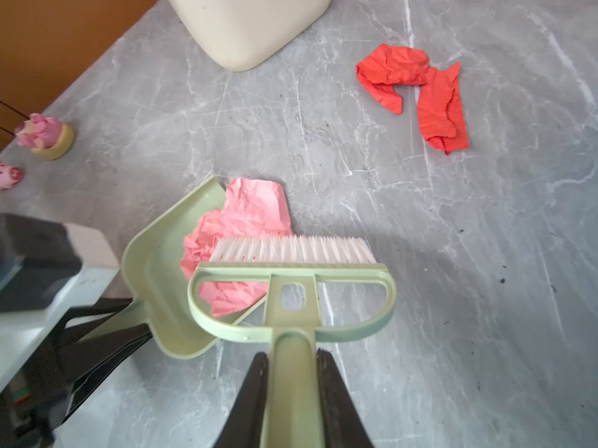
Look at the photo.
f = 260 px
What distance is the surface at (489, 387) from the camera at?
The camera sees the surface at (489, 387) at a depth of 17.8 centimetres.
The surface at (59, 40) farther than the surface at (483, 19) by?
The front-to-back separation from the surface at (483, 19) back to the surface at (59, 40) is 12.0 centimetres.
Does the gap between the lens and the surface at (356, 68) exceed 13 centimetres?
yep
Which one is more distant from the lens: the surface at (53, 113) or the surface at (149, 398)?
Checking the surface at (53, 113) against the surface at (149, 398), the farther from the camera turns out to be the surface at (53, 113).
